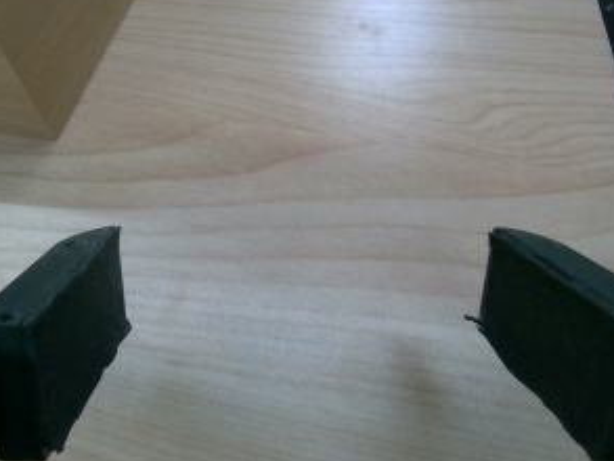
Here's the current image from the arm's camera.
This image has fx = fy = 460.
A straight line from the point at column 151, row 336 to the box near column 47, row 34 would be 10.4 centimeters long.
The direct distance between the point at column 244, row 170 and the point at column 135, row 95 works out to 5.6 centimeters.
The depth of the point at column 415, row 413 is 11.8 centimeters.
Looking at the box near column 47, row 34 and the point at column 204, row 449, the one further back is the box near column 47, row 34.
